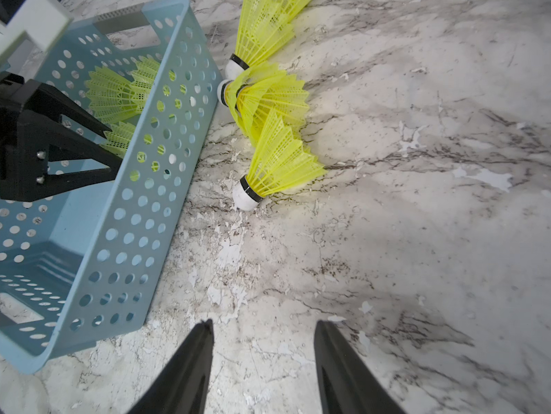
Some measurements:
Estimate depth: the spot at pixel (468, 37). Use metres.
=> 0.209 metres
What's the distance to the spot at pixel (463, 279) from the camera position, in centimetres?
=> 16.1 centimetres
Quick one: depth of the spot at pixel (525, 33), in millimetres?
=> 197 millimetres
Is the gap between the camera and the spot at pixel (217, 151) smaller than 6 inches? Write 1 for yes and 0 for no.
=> 0
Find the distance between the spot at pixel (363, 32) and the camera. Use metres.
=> 0.240 metres
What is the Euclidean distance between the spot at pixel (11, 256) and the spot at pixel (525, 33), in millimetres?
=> 533 millimetres
